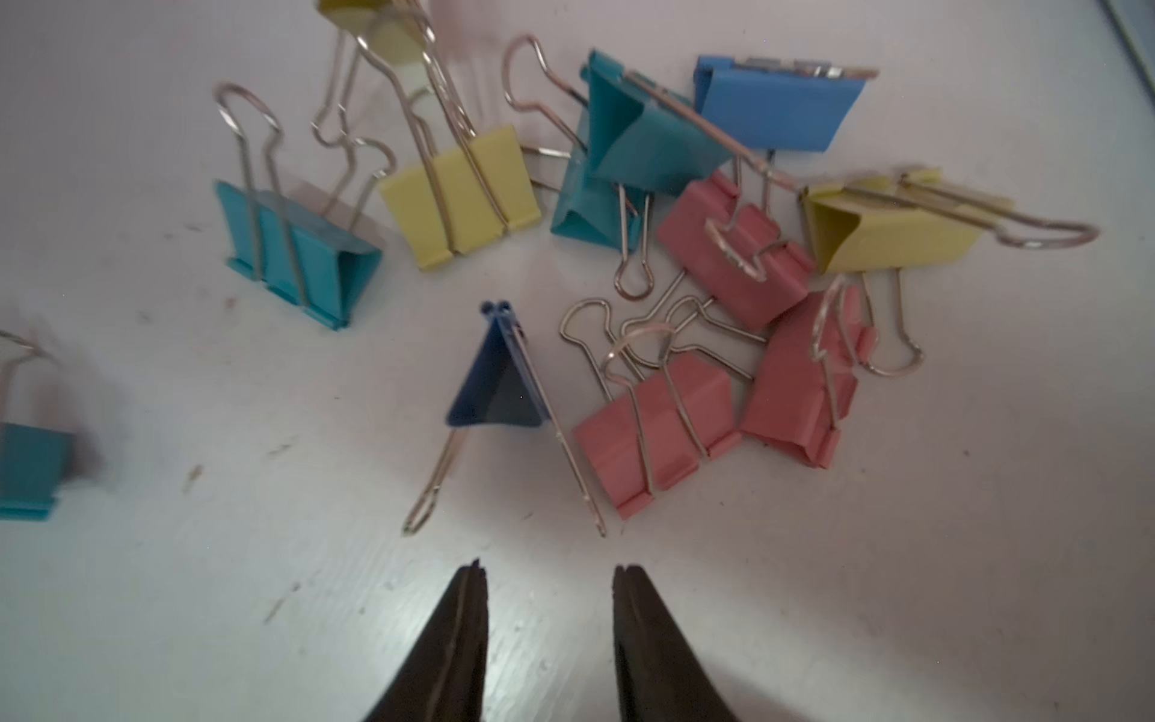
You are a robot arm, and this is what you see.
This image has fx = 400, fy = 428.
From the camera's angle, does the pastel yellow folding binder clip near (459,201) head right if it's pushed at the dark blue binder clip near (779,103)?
Yes

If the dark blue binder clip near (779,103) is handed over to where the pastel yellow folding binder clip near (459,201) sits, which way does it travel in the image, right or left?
Left

